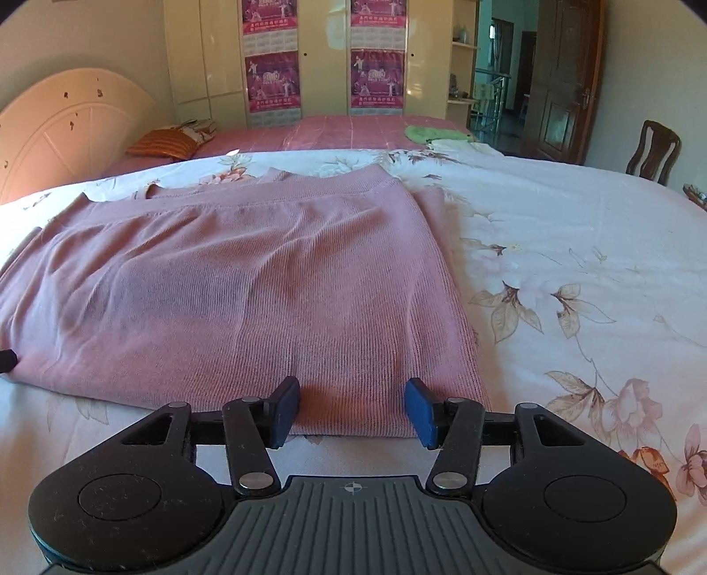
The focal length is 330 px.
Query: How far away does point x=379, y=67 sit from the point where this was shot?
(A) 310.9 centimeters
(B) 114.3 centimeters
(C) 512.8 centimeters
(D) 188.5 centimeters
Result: (D)
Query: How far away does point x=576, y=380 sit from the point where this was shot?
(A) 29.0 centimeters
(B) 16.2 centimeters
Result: (B)
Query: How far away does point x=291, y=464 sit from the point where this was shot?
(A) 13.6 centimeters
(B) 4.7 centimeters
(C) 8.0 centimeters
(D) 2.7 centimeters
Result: (A)
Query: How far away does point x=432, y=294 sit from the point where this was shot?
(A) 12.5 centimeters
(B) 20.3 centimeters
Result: (B)
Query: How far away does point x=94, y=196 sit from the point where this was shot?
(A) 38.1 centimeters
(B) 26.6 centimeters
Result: (A)
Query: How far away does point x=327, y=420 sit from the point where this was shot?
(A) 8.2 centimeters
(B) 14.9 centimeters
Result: (B)
